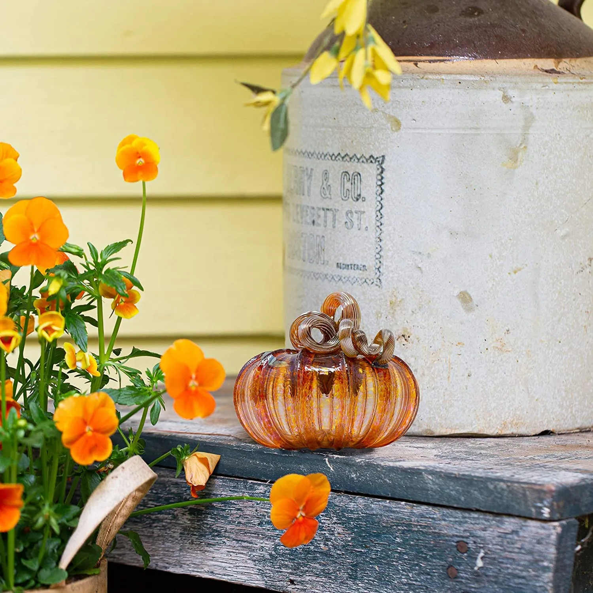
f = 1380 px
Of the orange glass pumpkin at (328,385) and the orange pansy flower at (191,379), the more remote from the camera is the orange glass pumpkin.
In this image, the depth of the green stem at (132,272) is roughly 38.1 in.
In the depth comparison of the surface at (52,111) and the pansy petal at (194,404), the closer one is the pansy petal at (194,404).
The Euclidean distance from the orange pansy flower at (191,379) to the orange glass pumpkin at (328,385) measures 6.6 in.
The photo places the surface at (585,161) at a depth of 42.8 in.
